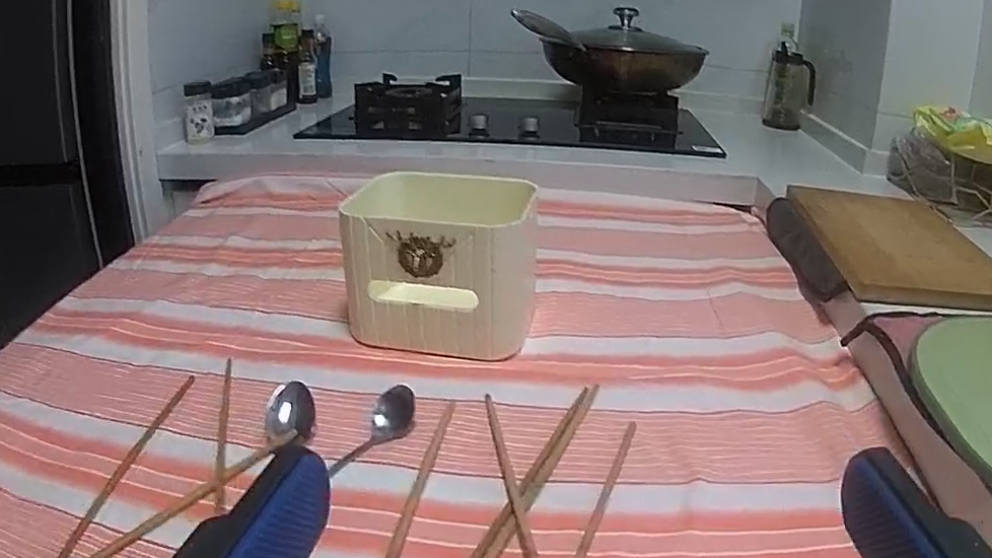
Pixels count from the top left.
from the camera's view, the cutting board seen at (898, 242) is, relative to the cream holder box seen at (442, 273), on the right.
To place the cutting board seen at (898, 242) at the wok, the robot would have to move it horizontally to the left in the image.
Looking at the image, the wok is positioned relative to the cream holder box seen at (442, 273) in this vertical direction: up.
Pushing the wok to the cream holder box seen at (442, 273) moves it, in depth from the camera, closer
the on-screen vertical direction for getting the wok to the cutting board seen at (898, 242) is down
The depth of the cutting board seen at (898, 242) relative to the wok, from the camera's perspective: closer.
